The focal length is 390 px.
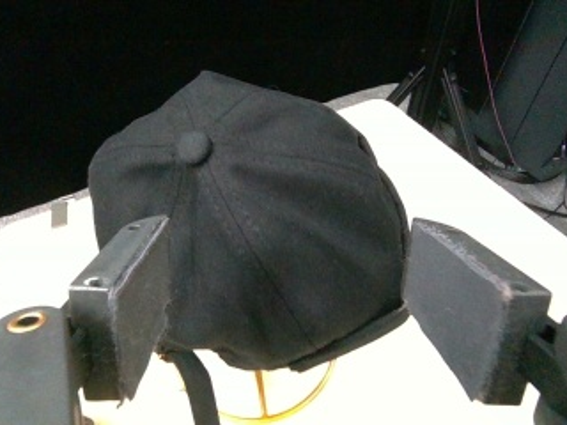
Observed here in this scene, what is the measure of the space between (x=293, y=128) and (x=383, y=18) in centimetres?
123.2

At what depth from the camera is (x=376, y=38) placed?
49.97 inches

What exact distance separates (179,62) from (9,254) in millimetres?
739

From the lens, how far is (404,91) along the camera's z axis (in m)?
1.371

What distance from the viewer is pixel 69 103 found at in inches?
37.77

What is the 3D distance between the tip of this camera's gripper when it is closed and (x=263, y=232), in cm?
5.1

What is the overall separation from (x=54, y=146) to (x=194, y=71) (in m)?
0.441

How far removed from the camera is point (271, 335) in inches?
7.10

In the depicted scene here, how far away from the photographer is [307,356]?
0.652 feet

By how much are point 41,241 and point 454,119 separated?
131.3 centimetres

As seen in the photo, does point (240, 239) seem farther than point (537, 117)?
No

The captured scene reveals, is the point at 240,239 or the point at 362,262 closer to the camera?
the point at 240,239

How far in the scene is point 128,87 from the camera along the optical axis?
100.4 cm

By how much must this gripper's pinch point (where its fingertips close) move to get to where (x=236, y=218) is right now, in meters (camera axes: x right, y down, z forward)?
(-0.019, -0.004, 0.049)

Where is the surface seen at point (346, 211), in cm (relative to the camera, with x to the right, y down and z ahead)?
(2.8, 0.0, 18.0)

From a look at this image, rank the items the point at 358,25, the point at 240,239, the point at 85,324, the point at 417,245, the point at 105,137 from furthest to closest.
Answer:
the point at 358,25, the point at 105,137, the point at 240,239, the point at 417,245, the point at 85,324

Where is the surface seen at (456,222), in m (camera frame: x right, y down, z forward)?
(0.197, 0.011, 0.461)

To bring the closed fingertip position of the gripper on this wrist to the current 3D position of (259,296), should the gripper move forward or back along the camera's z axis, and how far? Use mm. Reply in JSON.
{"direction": "forward", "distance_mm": 57}

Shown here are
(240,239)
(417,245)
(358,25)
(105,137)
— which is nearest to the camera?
(417,245)

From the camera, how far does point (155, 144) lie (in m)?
0.175

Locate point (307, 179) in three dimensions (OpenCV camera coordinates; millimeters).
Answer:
(10, -14, 172)

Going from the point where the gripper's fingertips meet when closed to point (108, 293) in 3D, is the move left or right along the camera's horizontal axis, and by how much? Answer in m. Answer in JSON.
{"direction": "left", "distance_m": 0.029}

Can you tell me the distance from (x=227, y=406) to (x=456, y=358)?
0.292m

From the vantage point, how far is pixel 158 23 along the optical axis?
93.6 cm

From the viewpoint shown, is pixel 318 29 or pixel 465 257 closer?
pixel 465 257

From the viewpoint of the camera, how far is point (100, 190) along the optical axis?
0.188 metres

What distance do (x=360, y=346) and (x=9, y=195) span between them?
47.06 inches
